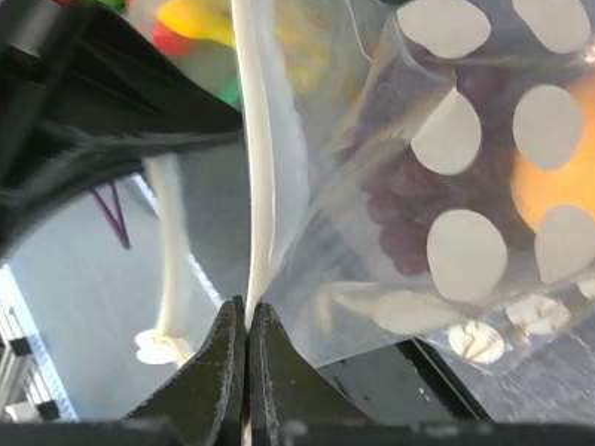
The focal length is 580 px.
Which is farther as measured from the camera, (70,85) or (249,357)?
(70,85)

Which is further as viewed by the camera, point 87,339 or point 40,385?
point 40,385

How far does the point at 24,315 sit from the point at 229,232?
483mm

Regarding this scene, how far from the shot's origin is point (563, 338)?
0.321 meters

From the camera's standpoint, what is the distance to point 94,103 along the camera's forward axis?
0.204m

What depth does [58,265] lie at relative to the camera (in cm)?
72.9

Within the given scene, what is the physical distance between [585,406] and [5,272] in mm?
802

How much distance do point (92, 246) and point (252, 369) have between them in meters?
0.608

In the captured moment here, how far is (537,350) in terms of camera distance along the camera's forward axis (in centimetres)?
33.1

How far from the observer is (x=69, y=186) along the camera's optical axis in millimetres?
204

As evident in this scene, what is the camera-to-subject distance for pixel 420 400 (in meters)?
0.385

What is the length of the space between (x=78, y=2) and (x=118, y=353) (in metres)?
0.511

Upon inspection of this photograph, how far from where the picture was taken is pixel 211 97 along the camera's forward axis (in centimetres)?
24.9

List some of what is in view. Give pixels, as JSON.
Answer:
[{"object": "zip-top bag", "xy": [485, 101]}]

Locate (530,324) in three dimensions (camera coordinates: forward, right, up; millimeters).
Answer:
(326, 127, -56)

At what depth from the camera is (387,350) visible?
39.9 centimetres

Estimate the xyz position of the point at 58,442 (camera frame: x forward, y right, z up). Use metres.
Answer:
(0.032, -0.014, -0.013)

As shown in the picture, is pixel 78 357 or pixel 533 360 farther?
pixel 78 357
